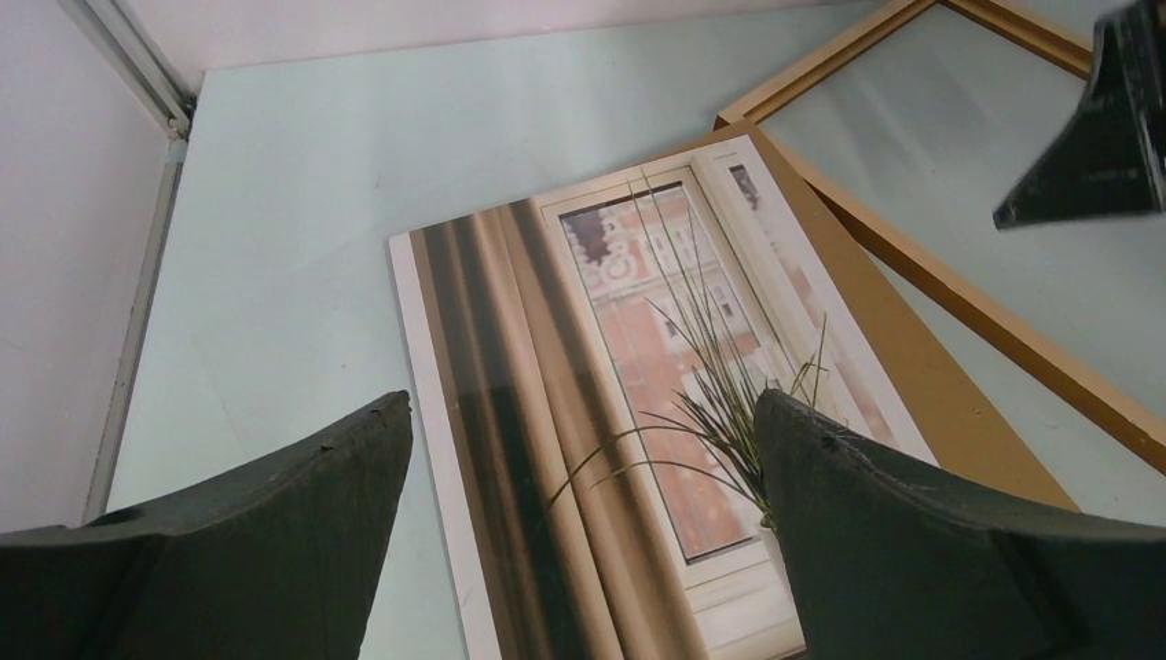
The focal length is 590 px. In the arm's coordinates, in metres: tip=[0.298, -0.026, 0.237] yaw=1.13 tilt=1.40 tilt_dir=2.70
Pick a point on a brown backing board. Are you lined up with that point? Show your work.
Brown backing board: pixel (978, 446)
Spot straight below the gripper: (594, 559)
Offset right in the picture ≈ 0.247 m
Offset up in the picture ≈ 0.067 m
Picture right, in the arm's axes = (cos(yaw), sin(yaw)) = (cos(1.13), sin(1.13)) = (0.427, 0.904)
Picture up, in the arm's axes = (-sin(yaw), cos(yaw)) = (-0.904, 0.427)
Move = offset right * picture right + offset up * picture up = 0.247 * (0.427, 0.904) + 0.067 * (-0.904, 0.427) = (0.045, 0.252) m
Goal = tip + move = (0.298, -0.026) + (0.045, 0.252) = (0.343, 0.226) m
Distance to move = sqrt(0.045^2 + 0.252^2) = 0.256 m
Lined up (within 0.02 m)? 0.256 >= 0.02, so no
